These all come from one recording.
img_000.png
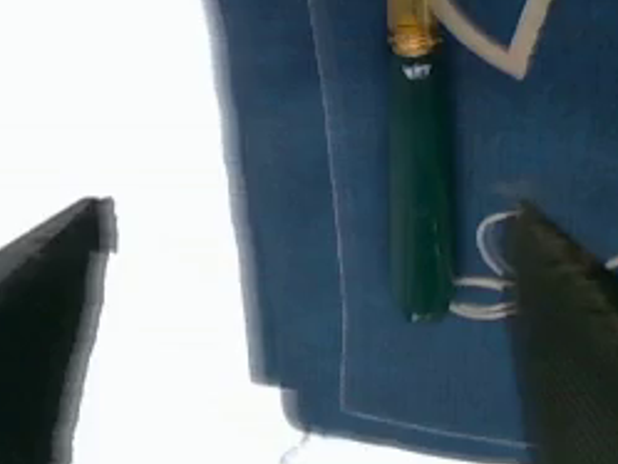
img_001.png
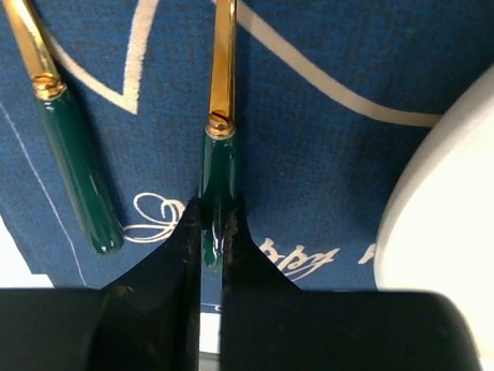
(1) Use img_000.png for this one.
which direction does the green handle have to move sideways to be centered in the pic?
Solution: Left.
